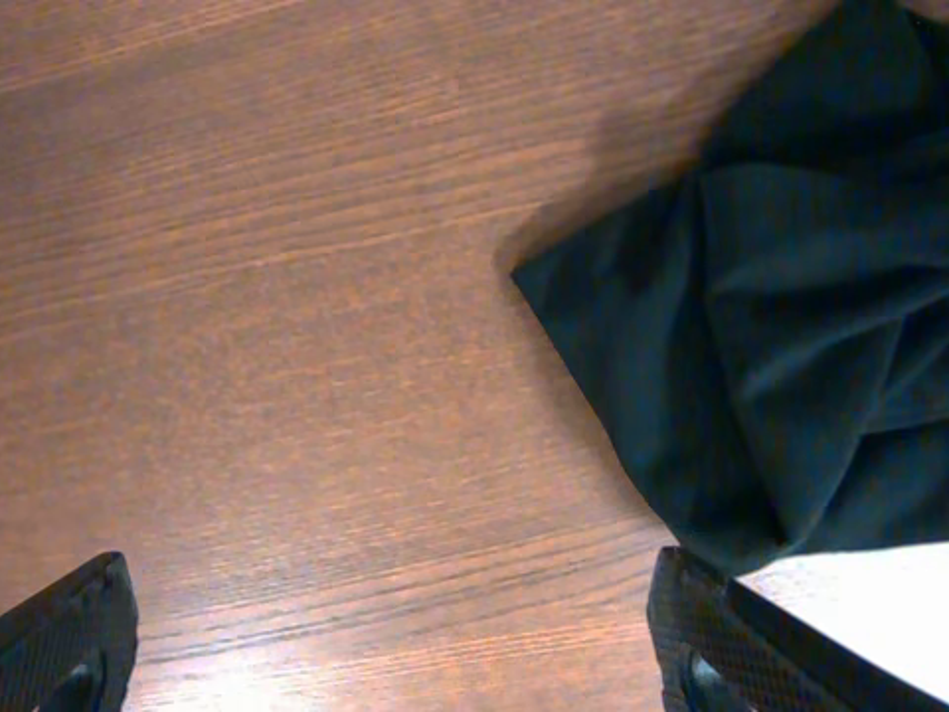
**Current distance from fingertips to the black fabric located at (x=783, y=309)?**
About 19.1cm.

